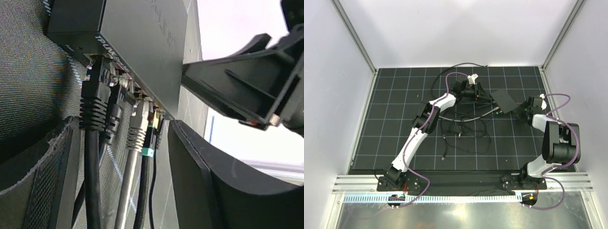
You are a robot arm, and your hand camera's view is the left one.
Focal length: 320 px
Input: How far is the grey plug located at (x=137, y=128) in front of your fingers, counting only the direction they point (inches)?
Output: 1.0
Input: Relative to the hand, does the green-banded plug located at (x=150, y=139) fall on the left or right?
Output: right
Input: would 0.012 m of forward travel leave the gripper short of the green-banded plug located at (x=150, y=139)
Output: Yes.
